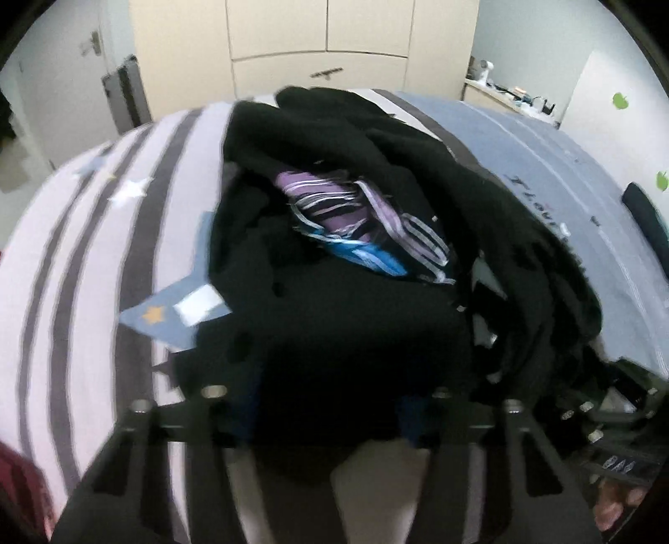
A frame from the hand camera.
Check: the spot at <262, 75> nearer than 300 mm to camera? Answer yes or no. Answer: No
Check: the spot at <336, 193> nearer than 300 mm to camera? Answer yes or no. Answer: Yes
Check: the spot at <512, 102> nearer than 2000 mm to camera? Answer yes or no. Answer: Yes
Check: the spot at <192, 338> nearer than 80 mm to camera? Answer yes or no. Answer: No
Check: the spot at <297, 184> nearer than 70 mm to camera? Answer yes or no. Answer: No
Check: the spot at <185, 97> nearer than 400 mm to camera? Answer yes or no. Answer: No
